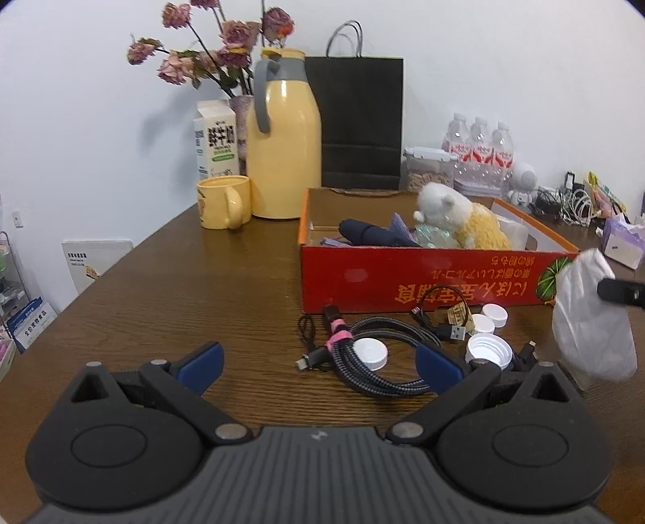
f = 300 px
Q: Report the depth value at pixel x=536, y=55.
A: Around 50.7 centimeters
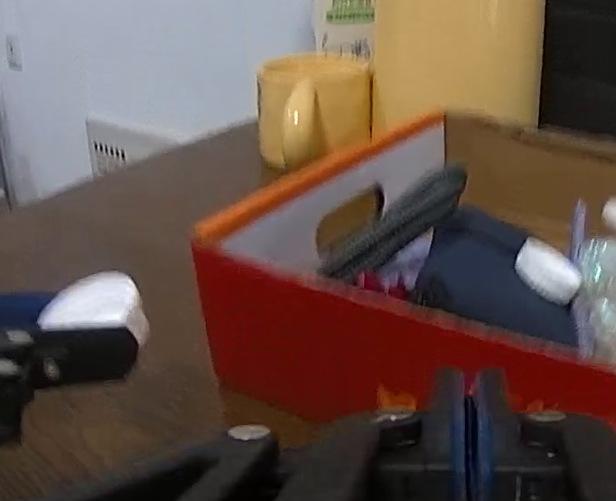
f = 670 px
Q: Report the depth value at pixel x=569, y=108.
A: Around 56.6 centimeters
